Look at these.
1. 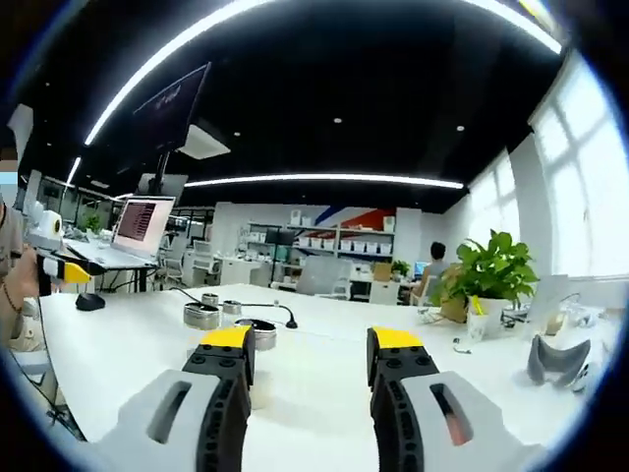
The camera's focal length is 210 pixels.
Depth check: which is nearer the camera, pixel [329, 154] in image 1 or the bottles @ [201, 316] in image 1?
the bottles @ [201, 316] in image 1

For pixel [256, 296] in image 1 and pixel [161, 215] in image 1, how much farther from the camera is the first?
36.9 centimetres

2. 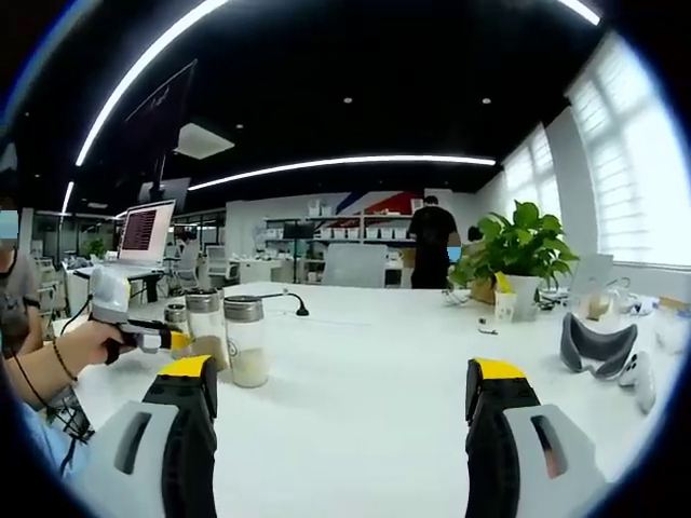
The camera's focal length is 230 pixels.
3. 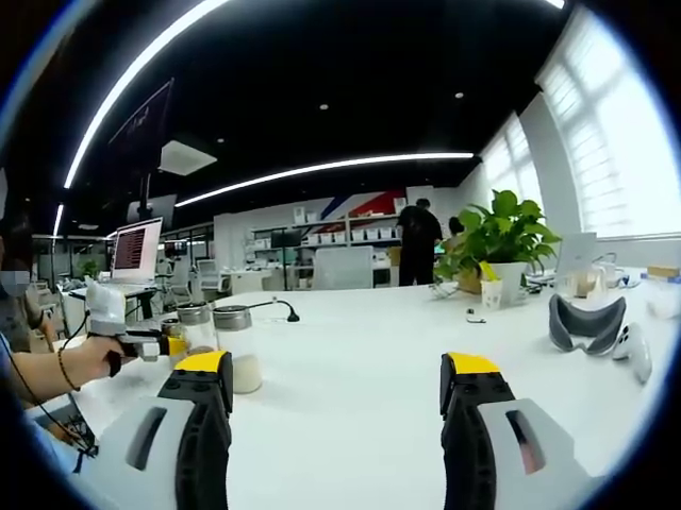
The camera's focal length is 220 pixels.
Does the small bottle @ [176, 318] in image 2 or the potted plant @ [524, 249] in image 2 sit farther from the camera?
the potted plant

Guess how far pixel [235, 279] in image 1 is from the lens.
348.5 centimetres

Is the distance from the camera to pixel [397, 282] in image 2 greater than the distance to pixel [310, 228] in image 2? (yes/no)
no

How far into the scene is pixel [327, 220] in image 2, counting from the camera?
548.7 centimetres

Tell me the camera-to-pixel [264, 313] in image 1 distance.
71.3 centimetres

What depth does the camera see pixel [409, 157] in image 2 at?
334.3 centimetres

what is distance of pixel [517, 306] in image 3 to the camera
50.1 centimetres

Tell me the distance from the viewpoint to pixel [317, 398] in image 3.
25.0 centimetres

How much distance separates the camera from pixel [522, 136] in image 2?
224.0 centimetres

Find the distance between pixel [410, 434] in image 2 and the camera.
17.7 centimetres

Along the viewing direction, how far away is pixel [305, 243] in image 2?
431.9 centimetres

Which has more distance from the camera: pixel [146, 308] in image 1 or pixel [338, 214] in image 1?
pixel [338, 214] in image 1

